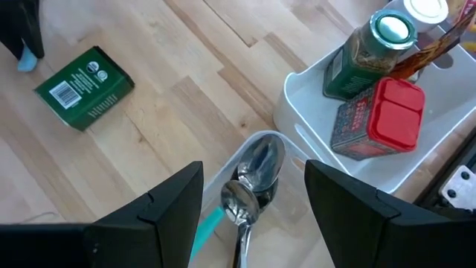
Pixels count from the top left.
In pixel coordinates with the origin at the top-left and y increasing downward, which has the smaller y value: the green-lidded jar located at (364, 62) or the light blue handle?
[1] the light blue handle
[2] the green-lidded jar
[2]
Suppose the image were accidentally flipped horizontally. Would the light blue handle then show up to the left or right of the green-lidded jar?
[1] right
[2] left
[1]
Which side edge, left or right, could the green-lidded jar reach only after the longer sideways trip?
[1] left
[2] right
[1]
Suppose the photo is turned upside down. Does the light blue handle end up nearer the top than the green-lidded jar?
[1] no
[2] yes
[2]
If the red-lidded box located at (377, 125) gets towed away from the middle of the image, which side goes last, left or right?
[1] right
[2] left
[2]
